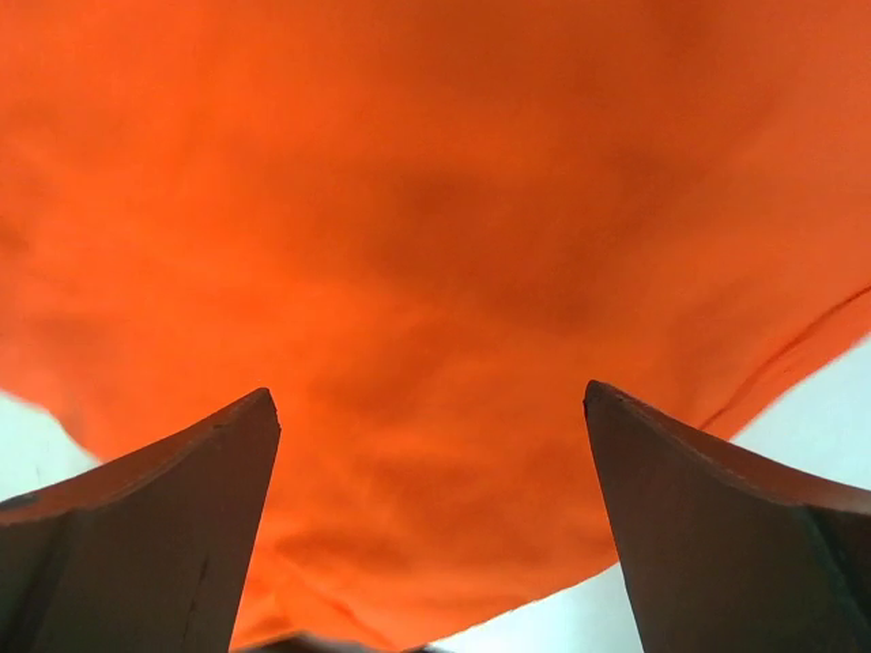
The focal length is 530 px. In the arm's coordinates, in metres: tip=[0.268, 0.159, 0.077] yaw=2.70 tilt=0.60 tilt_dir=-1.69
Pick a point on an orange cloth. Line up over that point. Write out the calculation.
Orange cloth: pixel (415, 216)
Where the gripper would land: (468, 329)
Error right in the image ≈ -0.021 m
Error up in the image ≈ 0.043 m
Image right, in the arm's axes = (cos(yaw), sin(yaw)) = (cos(2.70), sin(2.70)) = (-0.904, 0.427)
Image up, in the arm's axes = (-sin(yaw), cos(yaw)) = (-0.427, -0.904)
Move = error right × image right + error up × image up = -0.021 × (-0.904, 0.427) + 0.043 × (-0.427, -0.904) = (0.001, -0.048) m
New position = tip + move = (0.268, 0.159) + (0.001, -0.048) = (0.269, 0.111) m
Length of the move = √(0.001² + (-0.048)²) = 0.048 m
Lined up to begin with (within 0.02 m)? 0.048 ≥ 0.02, so no
